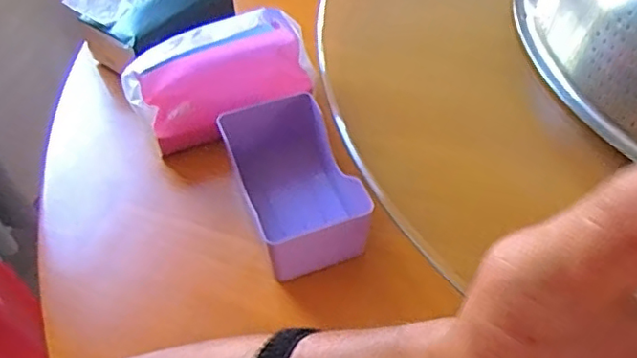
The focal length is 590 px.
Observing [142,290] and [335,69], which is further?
[335,69]

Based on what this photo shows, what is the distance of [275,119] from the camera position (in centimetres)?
51.8

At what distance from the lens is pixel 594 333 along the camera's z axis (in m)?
0.15

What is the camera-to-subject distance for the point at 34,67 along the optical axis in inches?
49.38

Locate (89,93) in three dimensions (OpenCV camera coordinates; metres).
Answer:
(-0.253, -0.094, 0.654)

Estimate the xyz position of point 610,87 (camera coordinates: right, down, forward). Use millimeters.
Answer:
(255, -80, 517)

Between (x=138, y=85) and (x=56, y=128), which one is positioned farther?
(x=56, y=128)

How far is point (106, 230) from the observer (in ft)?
1.68

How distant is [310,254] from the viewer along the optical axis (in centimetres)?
46.4

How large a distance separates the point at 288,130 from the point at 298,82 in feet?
0.23

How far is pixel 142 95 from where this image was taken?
0.53 m

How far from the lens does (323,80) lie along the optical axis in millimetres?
579

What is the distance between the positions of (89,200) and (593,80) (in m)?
0.46

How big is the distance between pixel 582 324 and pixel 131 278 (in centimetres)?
42.9

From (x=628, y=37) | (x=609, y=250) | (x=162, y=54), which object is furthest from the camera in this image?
(x=162, y=54)

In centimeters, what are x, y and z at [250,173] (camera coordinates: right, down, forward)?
(-6.0, -0.5, 52.0)

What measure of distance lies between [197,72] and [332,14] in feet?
0.62

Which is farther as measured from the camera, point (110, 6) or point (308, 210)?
point (110, 6)

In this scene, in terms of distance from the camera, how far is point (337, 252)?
47.4 cm

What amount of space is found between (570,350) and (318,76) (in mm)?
455

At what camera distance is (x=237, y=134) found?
20.15 inches

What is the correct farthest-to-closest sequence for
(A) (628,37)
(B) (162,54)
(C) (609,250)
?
(B) (162,54) → (A) (628,37) → (C) (609,250)

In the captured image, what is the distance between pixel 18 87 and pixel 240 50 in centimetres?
89.8
